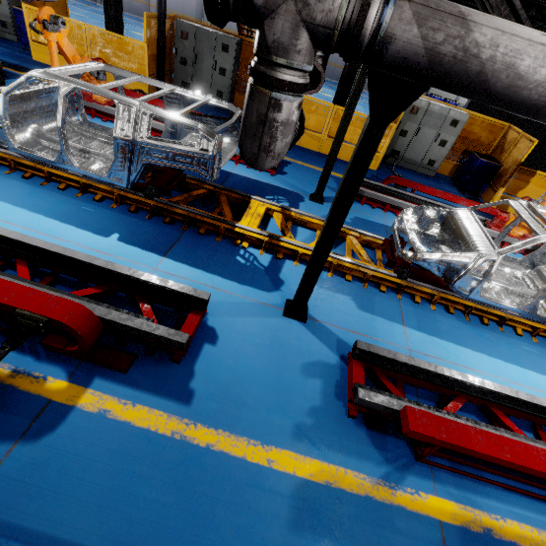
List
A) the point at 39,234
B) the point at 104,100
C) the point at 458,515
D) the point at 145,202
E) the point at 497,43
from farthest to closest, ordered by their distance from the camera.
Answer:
1. the point at 104,100
2. the point at 145,202
3. the point at 39,234
4. the point at 458,515
5. the point at 497,43

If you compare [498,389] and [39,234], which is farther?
[39,234]

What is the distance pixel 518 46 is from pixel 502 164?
10617mm

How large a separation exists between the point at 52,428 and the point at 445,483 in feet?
13.2

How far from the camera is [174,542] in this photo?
2.60m

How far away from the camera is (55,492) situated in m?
2.65

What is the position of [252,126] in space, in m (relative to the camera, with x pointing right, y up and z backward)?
(-0.17, 1.25, -2.66)

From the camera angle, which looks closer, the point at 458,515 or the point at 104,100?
the point at 458,515

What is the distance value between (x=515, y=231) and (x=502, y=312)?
3.71 meters

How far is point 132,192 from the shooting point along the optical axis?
5614mm

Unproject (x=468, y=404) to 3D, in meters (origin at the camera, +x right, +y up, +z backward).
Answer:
(2.65, -1.77, -4.29)

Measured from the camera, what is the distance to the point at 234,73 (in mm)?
10833

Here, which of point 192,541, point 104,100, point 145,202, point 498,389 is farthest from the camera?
point 104,100

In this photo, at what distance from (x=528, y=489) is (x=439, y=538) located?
144 centimetres

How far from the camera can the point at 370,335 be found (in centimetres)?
479

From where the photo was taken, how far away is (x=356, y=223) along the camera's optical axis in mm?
7358

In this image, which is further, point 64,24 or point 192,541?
point 64,24

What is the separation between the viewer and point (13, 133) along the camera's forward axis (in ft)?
16.6

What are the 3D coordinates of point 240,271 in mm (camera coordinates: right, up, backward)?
(-521, 31, -5157)

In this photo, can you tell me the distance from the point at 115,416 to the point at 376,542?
2704 millimetres

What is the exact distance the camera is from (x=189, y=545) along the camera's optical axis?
261 cm

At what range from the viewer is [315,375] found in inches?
159

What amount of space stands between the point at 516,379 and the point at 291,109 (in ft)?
17.1
